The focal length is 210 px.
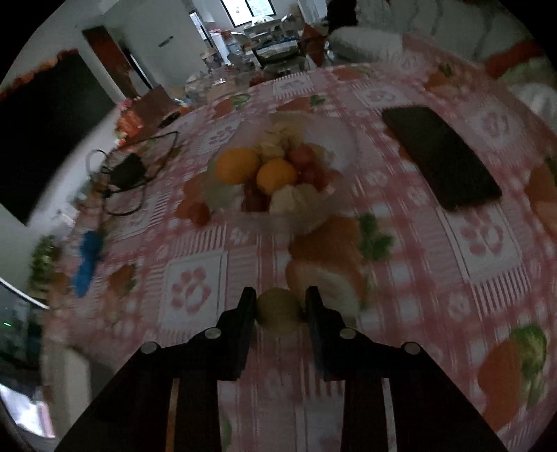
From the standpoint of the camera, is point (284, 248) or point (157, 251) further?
point (157, 251)

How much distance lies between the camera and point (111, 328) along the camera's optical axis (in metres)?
0.177

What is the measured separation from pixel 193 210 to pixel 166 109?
2.726m

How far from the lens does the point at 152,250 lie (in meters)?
0.213

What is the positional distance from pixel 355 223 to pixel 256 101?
1.012ft

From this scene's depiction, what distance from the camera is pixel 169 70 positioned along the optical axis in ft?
9.057

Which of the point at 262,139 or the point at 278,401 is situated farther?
the point at 262,139

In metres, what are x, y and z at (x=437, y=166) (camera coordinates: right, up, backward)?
(0.139, 0.063, -0.146)

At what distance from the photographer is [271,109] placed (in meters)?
0.295

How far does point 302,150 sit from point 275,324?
0.422ft

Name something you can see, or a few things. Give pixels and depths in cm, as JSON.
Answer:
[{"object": "small round green fruit", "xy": [279, 310], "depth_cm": 11.2}]

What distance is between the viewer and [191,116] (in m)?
0.404

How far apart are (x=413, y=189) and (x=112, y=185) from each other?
485mm

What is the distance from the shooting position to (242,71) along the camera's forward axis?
0.661 m

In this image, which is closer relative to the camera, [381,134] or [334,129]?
[334,129]

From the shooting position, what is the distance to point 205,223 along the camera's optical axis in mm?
205

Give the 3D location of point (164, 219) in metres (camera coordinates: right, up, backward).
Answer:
(-0.142, 0.023, -0.234)

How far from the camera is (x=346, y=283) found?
135mm
